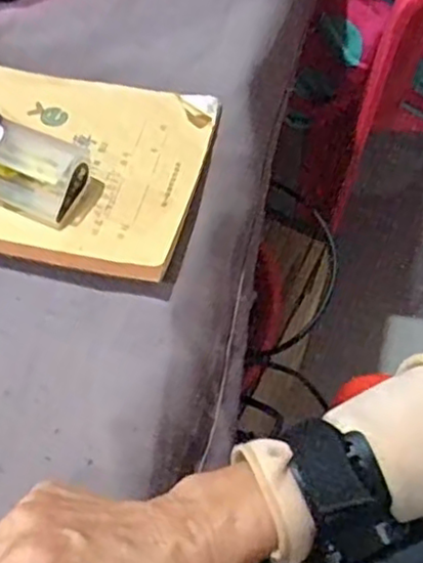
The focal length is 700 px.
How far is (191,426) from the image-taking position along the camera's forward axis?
391 millimetres

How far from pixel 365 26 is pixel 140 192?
0.379 metres

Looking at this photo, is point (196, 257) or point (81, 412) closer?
point (81, 412)

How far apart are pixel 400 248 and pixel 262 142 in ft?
1.981

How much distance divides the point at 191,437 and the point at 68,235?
5.34 inches

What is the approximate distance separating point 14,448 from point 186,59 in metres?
0.286

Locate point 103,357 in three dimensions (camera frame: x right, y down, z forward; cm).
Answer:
(-5.9, 4.1, 38.5)

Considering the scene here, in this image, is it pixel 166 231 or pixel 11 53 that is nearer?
pixel 166 231

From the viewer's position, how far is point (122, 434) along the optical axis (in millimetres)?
363

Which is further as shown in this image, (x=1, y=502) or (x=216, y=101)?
(x=216, y=101)

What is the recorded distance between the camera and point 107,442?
360mm

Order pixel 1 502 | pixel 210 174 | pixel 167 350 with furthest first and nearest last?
pixel 210 174 → pixel 167 350 → pixel 1 502

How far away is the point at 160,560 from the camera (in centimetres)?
28.3

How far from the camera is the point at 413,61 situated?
697 millimetres

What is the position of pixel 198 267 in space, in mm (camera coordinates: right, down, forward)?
(-8, -9, 418)

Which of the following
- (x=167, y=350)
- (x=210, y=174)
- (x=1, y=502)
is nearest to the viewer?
(x=1, y=502)

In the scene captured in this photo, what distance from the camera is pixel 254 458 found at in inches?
12.33

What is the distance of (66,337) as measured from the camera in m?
0.391

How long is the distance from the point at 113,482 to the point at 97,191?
17.5 cm

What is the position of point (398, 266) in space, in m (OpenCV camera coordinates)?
(0.281, -0.023, 1.068)

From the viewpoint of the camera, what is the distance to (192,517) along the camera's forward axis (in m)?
0.303

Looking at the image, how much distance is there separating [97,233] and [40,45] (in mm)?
169

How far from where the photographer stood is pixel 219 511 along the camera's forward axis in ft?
0.998
